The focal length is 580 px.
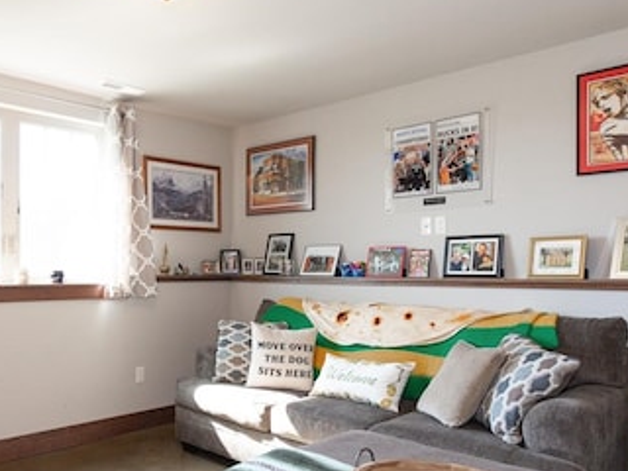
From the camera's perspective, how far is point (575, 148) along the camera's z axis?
3.59 m

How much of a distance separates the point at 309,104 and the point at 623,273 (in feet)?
7.85

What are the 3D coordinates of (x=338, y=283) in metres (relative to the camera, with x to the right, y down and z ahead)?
(0.15, 0.36, 4.30)

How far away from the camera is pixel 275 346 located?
3.71 m

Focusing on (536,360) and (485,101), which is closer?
(536,360)

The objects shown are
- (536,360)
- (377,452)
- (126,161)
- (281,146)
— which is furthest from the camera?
(281,146)

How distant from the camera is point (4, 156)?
3.53 metres

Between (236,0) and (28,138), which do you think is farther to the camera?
(28,138)

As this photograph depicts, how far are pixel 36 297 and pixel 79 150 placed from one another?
1.13 metres

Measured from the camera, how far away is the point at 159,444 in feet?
12.5

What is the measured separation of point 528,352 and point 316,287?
5.89 feet

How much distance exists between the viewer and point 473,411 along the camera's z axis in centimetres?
292

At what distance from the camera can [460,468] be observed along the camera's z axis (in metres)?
2.11

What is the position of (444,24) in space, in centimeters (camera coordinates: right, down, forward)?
(63, -107, 322)

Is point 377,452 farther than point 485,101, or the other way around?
point 485,101

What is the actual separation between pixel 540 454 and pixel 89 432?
2.83 metres

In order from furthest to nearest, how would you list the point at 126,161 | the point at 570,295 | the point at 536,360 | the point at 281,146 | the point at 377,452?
1. the point at 281,146
2. the point at 126,161
3. the point at 570,295
4. the point at 536,360
5. the point at 377,452

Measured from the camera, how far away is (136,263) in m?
4.08

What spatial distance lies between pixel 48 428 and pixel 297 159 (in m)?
2.75

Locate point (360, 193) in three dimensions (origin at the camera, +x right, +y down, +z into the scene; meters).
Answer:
(0.30, -0.30, 4.40)

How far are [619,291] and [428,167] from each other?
4.37ft

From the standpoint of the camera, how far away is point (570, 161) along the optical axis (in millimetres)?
3612

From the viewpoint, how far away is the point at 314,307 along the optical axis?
4065 mm
